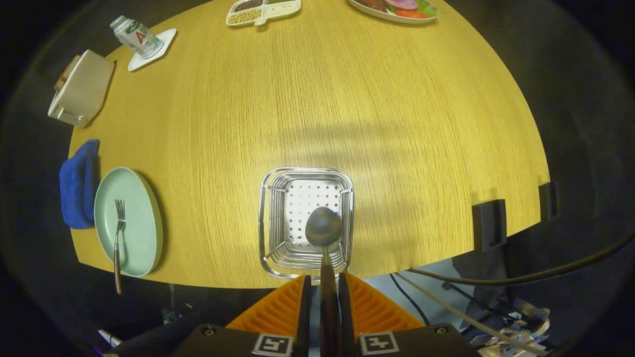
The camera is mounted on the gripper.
lens-to-pale green plate seen at [139, 247] distance (cm) = 27
range offset pixel [167, 305] behind pixel [207, 107] (cm) = 23
pixel [396, 166] depth estimate (cm) = 28
farther from lens, pixel [321, 178] or pixel [292, 87] = pixel [292, 87]
depth reading for pixel [304, 72] (cm) = 31
pixel [400, 118] depth from viewpoint (cm) = 29
